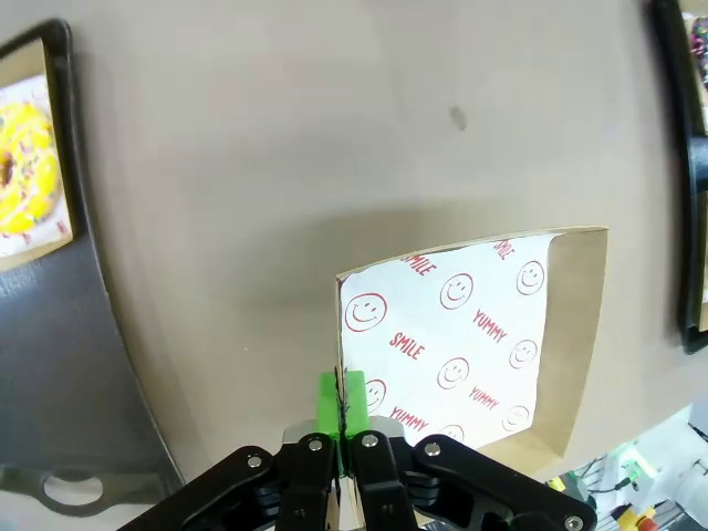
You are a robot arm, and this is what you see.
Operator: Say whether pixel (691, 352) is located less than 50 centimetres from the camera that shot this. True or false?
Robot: True.
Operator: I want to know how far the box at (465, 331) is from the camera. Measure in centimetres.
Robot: 18 centimetres.
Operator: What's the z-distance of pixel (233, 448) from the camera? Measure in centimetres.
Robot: 30 centimetres.
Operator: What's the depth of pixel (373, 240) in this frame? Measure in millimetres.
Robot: 270 millimetres.
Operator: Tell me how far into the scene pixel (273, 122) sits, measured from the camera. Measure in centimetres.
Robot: 24 centimetres.
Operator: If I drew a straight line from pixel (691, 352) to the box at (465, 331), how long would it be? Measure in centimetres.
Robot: 33 centimetres.
